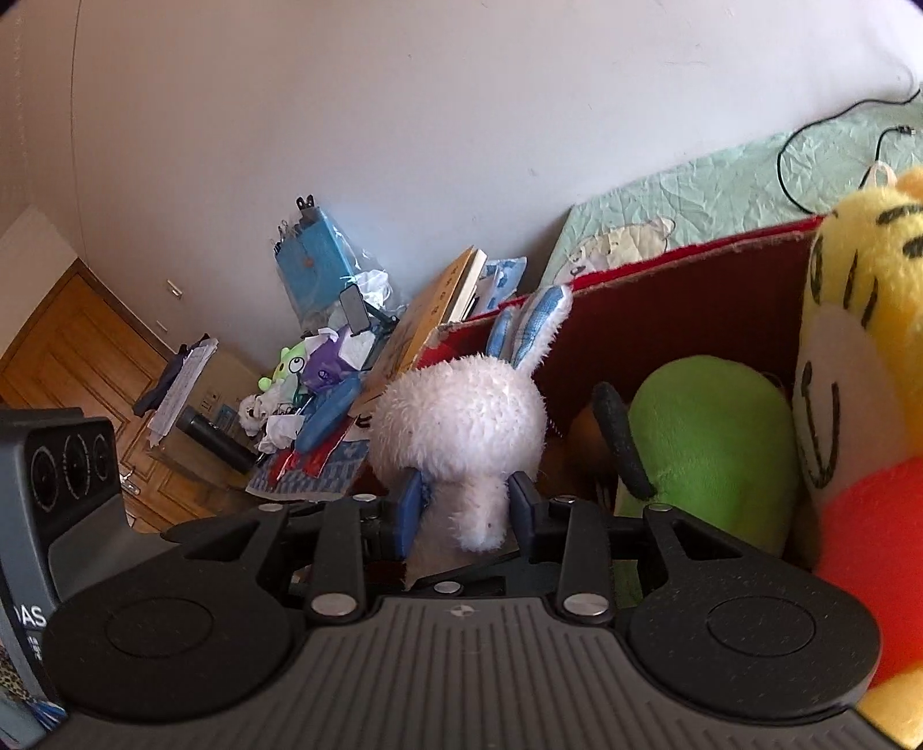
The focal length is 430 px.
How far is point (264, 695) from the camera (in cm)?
3.6
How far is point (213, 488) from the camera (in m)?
1.030
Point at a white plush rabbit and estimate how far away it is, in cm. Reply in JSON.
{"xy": [466, 420], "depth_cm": 13.8}
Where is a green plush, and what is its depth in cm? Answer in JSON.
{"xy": [713, 431], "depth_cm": 12.1}
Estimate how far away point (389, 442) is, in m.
0.146
